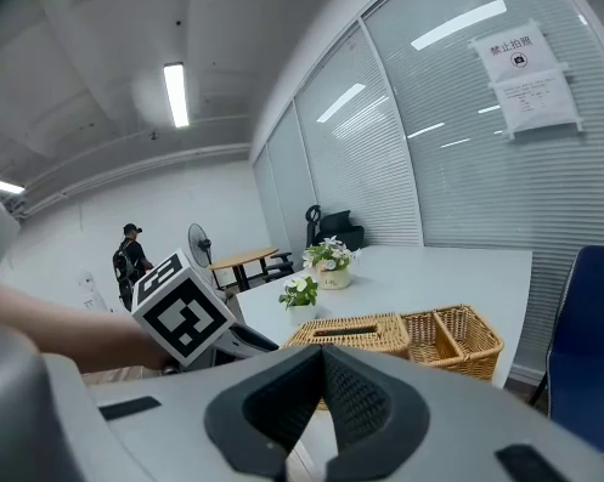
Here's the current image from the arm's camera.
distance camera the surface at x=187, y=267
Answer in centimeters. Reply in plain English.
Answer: Somewhere near 13.9 cm.
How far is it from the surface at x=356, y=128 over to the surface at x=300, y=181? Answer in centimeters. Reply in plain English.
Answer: approx 99.4 cm
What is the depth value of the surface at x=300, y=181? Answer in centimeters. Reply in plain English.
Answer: It's about 207.7 cm away.
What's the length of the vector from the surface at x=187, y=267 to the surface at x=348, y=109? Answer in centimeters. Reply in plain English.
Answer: About 151.2 cm apart.
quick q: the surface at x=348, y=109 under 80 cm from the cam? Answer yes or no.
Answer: no
